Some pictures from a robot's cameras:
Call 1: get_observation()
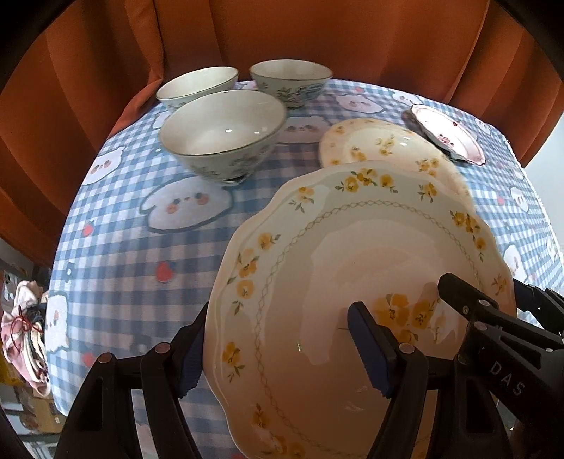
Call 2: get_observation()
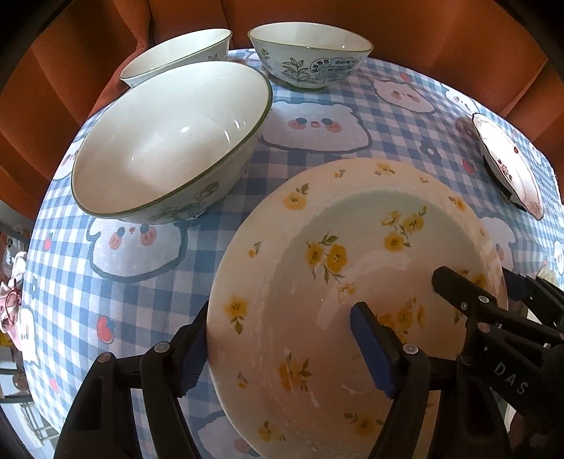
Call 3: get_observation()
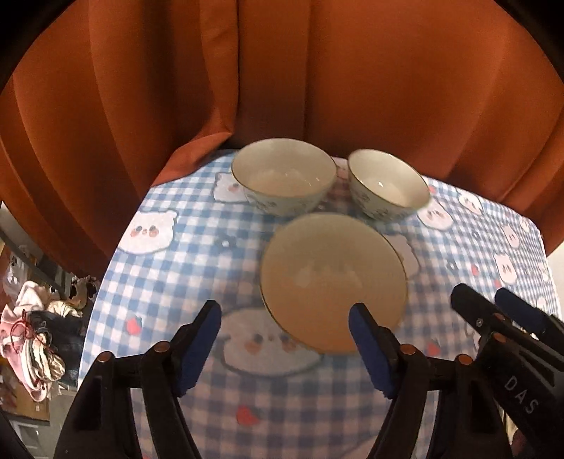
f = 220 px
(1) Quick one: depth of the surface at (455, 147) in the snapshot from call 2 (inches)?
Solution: Roughly 7.2 inches.
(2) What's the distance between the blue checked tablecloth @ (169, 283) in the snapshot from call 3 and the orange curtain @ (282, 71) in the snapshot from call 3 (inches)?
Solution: Just about 12.5 inches.
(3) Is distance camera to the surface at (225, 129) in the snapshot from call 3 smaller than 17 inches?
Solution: Yep.
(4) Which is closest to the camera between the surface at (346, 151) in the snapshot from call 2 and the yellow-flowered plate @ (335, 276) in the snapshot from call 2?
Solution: I'd say the yellow-flowered plate @ (335, 276) in the snapshot from call 2.
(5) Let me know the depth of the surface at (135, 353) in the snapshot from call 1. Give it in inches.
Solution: I'd say 5.8 inches.
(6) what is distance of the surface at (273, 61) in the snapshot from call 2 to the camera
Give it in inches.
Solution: Roughly 5.6 inches from the viewpoint.
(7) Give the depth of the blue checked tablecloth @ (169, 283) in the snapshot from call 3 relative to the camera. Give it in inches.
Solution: The depth is 8.8 inches.
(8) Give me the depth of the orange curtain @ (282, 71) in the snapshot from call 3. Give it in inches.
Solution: About 9.2 inches.
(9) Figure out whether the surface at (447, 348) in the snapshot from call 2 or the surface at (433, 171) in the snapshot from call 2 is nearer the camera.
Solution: It's the surface at (447, 348) in the snapshot from call 2.
